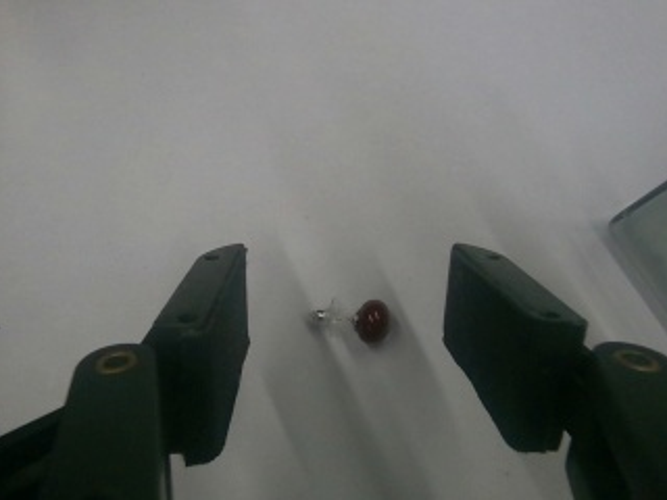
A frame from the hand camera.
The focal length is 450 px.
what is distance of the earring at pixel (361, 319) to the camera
11.9 cm.

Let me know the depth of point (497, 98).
15.0 cm.

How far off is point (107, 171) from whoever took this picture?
13.6 cm.

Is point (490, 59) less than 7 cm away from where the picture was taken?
No.

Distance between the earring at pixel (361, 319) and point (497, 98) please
8.7 cm.

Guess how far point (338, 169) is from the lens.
14.0 cm.

